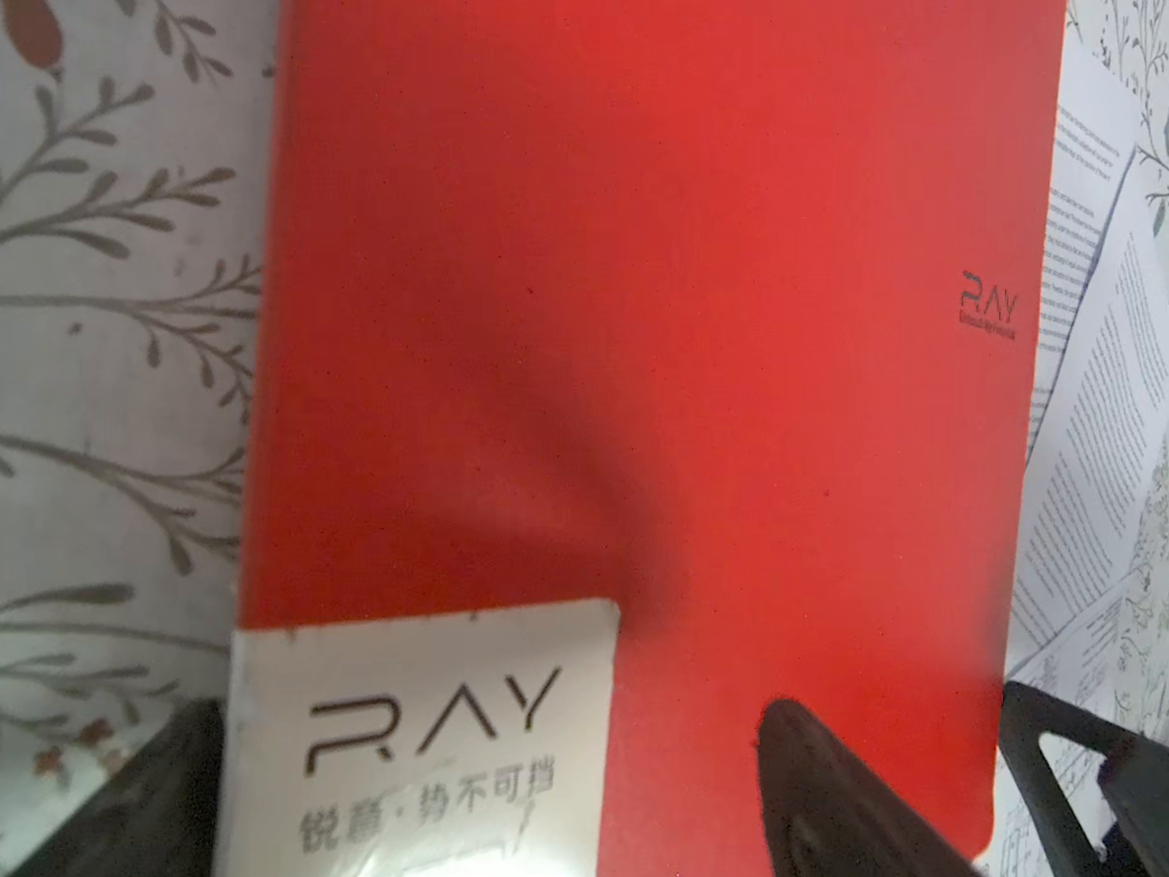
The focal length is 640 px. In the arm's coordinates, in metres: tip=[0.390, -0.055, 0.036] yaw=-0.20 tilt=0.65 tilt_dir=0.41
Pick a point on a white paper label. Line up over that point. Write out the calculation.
White paper label: pixel (423, 737)
Going straight down, the gripper lands at: (496, 744)
Gap right in the image ≈ -0.012 m
Gap up in the image ≈ 0.006 m
Image right, in the arm's axes = (cos(yaw), sin(yaw)) = (cos(-0.20), sin(-0.20)) = (0.980, -0.199)
Image up, in the arm's axes = (-sin(yaw), cos(yaw)) = (0.199, 0.980)
Move = gap right × image right + gap up × image up = -0.012 × (0.980, -0.199) + 0.006 × (0.199, 0.980) = (-0.011, 0.008) m
New position = tip + move = (0.390, -0.055) + (-0.011, 0.008) = (0.379, -0.047) m
Distance to move = √((-0.011)² + 0.008²) = 0.014 m
Lined up already (within 0.02 m)? 0.014 < 0.02, so yes
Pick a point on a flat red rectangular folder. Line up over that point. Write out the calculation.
Flat red rectangular folder: pixel (631, 200)
Going straight down, the gripper lands at: (496, 744)
Gap right in the image ≈ 0.028 m
Gap up in the image ≈ 0.075 m
Image right, in the arm's axes = (cos(yaw), sin(yaw)) = (cos(-0.20), sin(-0.20)) = (0.980, -0.199)
Image up, in the arm's axes = (-sin(yaw), cos(yaw)) = (0.199, 0.980)
Move = gap right × image right + gap up × image up = 0.028 × (0.980, -0.199) + 0.075 × (0.199, 0.980) = (0.042, 0.068) m
New position = tip + move = (0.390, -0.055) + (0.042, 0.068) = (0.432, 0.013) m
Distance to move = √(0.042² + 0.068²) = 0.080 m
Lined up already (within 0.02 m)? 0.080 ≥ 0.02, so no
